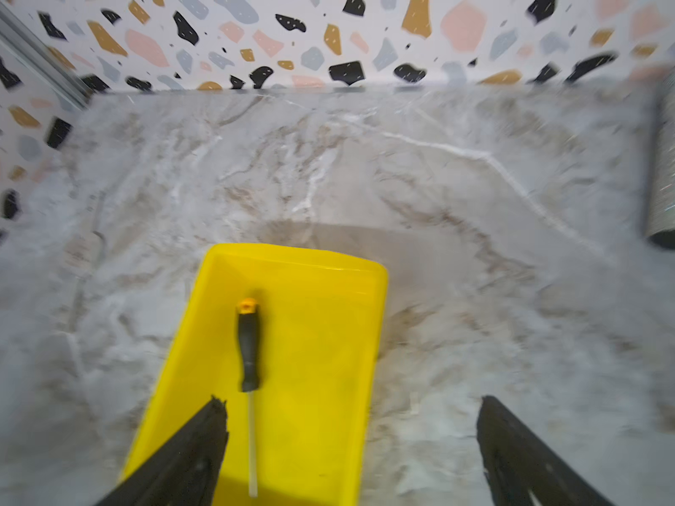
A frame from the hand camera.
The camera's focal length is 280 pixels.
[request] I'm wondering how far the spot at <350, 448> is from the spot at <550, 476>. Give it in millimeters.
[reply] Just about 167 mm.
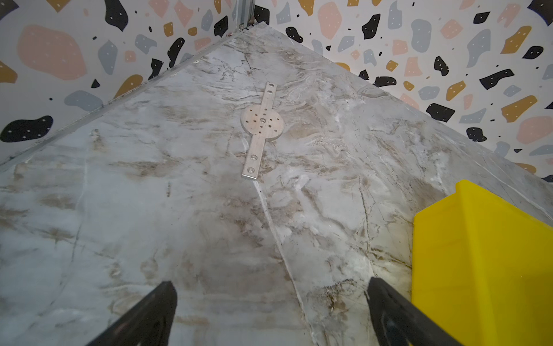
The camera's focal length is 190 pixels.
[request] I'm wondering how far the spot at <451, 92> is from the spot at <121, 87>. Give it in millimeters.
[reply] Just about 661 mm.
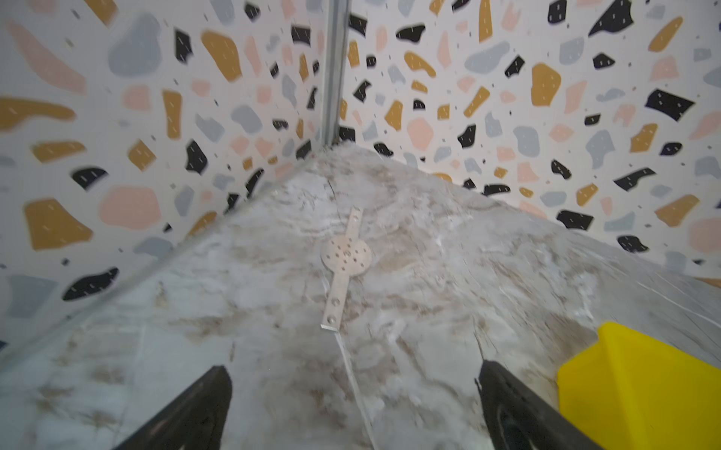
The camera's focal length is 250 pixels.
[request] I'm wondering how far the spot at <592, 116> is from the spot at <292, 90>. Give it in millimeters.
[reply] Just about 497 mm.
